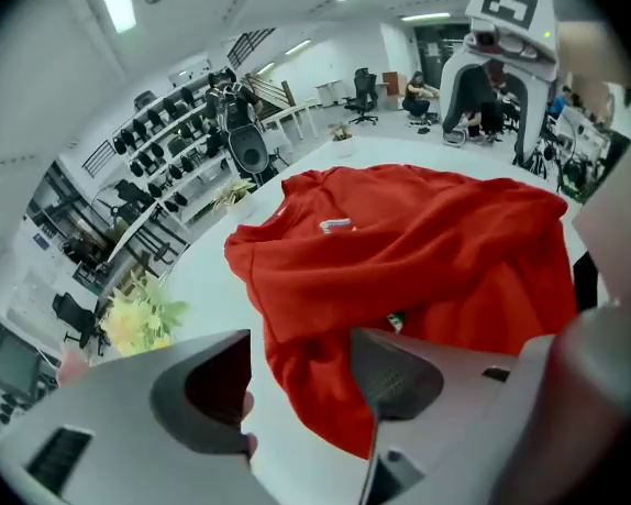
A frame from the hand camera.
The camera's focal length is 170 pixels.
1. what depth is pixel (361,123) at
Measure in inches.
Approximately 119.1 inches.
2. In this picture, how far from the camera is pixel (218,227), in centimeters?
Pixel (218,227) sits about 34.4 centimeters away.
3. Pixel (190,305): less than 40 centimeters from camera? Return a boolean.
true
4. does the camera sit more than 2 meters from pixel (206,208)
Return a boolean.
true
